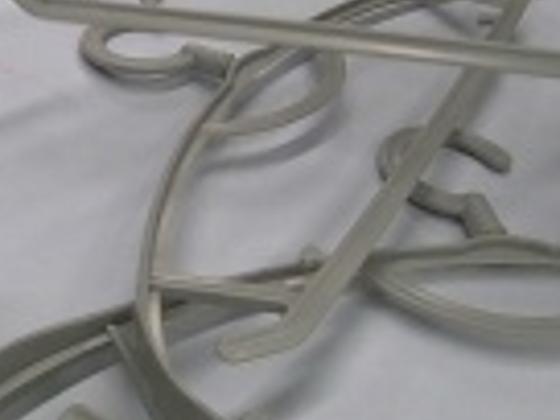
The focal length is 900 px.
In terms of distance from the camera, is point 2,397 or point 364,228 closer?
point 2,397

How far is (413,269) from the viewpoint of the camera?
1.193ft

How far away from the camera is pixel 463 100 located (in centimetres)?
42.2

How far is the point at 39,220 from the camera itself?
1.145ft

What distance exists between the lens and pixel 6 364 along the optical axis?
0.271 meters

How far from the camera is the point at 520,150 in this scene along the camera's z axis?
0.446 m

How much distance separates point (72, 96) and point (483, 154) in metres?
0.192

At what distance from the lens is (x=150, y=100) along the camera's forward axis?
42.1cm

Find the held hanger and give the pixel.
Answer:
[483, 59]

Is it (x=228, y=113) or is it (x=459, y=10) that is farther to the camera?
(x=459, y=10)

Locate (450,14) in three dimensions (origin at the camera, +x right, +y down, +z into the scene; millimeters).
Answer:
(95, -113, 534)

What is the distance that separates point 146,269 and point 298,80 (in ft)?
0.608

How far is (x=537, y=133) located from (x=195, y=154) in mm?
179

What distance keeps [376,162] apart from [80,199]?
0.137 metres

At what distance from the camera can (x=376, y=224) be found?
13.12 inches

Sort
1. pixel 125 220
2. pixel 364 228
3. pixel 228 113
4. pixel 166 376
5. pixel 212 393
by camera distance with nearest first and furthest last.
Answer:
pixel 166 376 → pixel 212 393 → pixel 364 228 → pixel 125 220 → pixel 228 113

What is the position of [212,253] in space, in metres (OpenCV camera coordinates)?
(-0.028, 0.017, 0.355)

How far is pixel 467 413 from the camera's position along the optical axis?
0.323 metres
